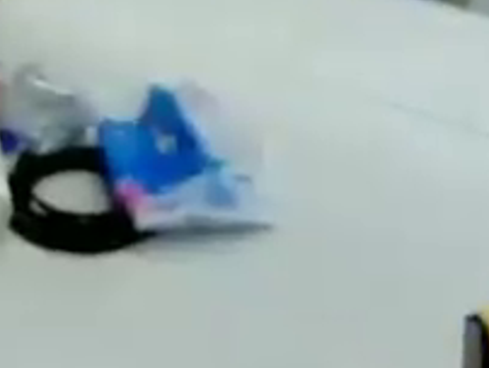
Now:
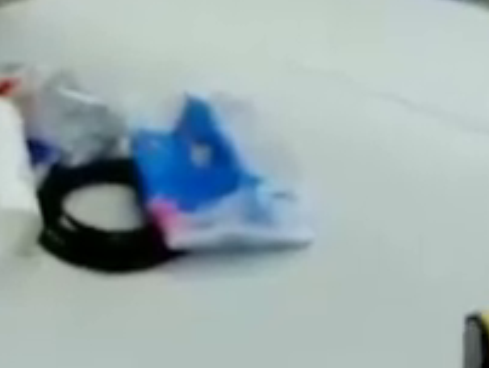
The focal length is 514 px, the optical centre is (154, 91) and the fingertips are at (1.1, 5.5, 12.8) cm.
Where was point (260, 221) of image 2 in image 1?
[224, 203]
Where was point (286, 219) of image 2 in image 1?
[248, 201]
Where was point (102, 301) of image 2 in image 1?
[77, 285]
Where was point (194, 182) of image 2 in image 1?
[160, 167]
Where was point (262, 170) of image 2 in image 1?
[225, 155]
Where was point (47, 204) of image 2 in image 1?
[17, 190]
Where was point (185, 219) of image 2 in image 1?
[150, 201]
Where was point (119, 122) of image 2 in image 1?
[87, 112]
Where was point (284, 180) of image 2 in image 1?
[247, 165]
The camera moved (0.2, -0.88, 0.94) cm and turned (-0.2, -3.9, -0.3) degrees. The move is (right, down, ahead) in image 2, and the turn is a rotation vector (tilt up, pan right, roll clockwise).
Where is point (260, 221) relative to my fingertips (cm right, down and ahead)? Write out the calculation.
Match in image 1: (224, 203)
Lens distortion: too large to triangulate
Estimated depth ≈ 29.6 cm
Right of the camera ≈ 6.3 cm
Down from the camera ≈ 7.8 cm
From the fingertips = (right, down, depth) - fingertips = (6.3, 7.8, 29.6) - (1.1, 5.5, 12.8) = (5.2, 2.3, 16.8) cm
If I closed now, would that point be between the fingertips? no
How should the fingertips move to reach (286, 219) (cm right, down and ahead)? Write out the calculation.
Match in image 1: (248, 201)
Lens distortion: small
Without the rotation = (248, 201) rotated by (0.2, 3.9, 0.3) degrees = (284, 201)
Parallax in y = 201 - 219 = -18 px
Pixels from centre = 201 - 91 = 110 px
Depth = (focal length * move down - pixels from centre * move ahead) / parallax = (514 * (-0.88) - 110 * 0.94) / (-18) = (-452.32 - 103.4) / (-18) = -555.72 / (-18) = 30.9 cm
Right of the camera ≈ 8.3 cm
Down from the camera ≈ 8.0 cm
From the fingertips = (right, down, depth) - fingertips = (8.3, 8.0, 30.9) - (1.1, 5.5, 12.8) = (7.2, 2.5, 18.1) cm
If I closed now, would that point be between the fingertips? no
